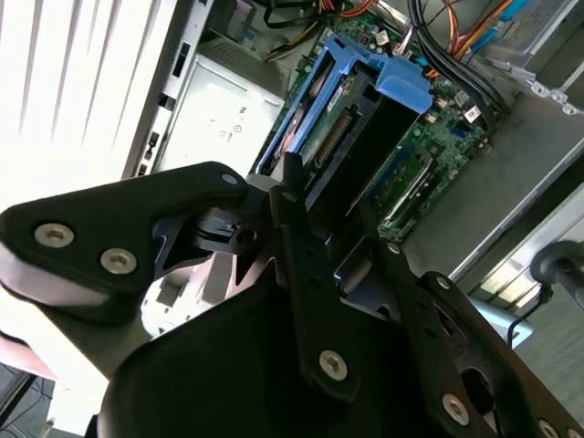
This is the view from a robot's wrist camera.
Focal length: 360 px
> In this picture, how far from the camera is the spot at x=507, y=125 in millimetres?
428 millimeters
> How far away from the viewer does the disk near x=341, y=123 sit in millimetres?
133 millimeters
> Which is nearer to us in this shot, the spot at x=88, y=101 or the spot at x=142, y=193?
the spot at x=142, y=193
